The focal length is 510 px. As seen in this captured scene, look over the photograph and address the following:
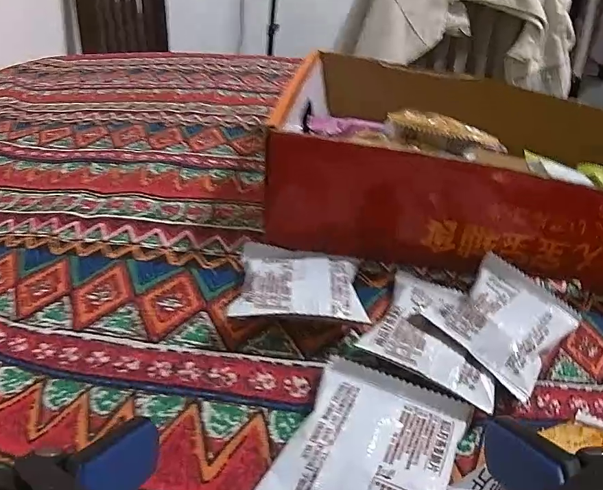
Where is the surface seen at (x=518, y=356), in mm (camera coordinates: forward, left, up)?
(206, -94, -47)

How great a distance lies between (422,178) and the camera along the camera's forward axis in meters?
0.255

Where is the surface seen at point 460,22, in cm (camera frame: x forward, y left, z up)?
(113.6, -38.0, 55.2)

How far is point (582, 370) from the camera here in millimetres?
224

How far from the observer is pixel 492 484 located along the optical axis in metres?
0.162

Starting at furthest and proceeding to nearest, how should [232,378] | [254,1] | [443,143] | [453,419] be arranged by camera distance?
[254,1], [443,143], [232,378], [453,419]

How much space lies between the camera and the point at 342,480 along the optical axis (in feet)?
0.530

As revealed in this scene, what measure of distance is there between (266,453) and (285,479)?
0.056 ft

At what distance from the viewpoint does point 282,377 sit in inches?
8.34

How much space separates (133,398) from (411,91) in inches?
14.48

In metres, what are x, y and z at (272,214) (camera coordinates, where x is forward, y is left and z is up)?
(0.281, 0.016, 0.017)

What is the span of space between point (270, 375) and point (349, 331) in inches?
1.86

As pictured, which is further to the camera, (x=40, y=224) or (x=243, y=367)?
(x=40, y=224)

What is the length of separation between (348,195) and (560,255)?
5.00 inches

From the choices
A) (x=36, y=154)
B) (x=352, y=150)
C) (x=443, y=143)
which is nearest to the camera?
(x=352, y=150)

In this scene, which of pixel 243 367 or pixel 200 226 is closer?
pixel 243 367

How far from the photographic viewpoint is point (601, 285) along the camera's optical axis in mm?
275

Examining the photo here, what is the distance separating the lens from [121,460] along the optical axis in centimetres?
10.6

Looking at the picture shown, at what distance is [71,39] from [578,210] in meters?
0.887

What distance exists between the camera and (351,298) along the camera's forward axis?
9.11 inches

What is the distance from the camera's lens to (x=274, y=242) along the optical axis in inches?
11.47

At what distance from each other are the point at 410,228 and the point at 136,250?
0.501 feet

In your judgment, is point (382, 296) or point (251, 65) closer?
point (382, 296)
